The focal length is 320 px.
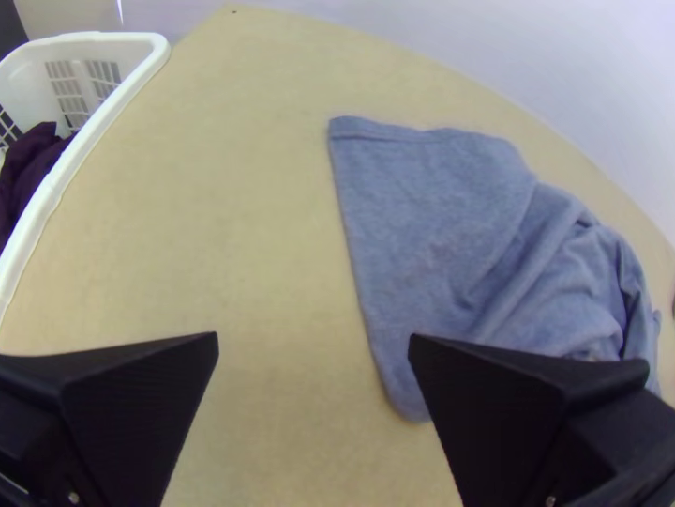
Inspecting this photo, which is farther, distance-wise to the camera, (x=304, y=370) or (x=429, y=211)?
(x=429, y=211)

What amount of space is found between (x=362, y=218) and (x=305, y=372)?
12.0 cm

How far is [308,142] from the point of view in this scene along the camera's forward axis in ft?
0.865

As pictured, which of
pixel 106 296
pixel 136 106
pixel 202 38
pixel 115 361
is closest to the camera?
pixel 115 361

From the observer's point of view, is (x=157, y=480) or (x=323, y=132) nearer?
(x=157, y=480)

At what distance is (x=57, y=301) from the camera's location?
169mm

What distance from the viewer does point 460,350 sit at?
79mm

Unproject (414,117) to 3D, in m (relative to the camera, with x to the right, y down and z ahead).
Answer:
(0.081, -0.139, 0.306)

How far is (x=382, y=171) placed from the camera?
26.6 cm

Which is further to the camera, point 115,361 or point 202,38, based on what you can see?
point 202,38

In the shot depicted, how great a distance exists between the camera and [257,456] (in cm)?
16.8

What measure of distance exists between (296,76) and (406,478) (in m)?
0.366

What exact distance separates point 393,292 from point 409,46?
0.448 m

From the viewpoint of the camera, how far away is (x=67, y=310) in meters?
0.170

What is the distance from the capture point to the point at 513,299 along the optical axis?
0.246 m

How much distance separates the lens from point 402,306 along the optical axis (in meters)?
0.224

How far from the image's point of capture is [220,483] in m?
0.156

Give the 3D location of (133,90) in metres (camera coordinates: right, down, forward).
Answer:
(-0.199, -0.165, 0.245)

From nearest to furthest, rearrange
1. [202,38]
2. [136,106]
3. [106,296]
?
[106,296] < [136,106] < [202,38]

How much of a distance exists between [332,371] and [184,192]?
0.168 metres

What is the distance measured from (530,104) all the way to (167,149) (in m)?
0.571

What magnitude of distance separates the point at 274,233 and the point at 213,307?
0.067 metres

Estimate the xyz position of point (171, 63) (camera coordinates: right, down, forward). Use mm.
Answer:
(-177, -210, 275)
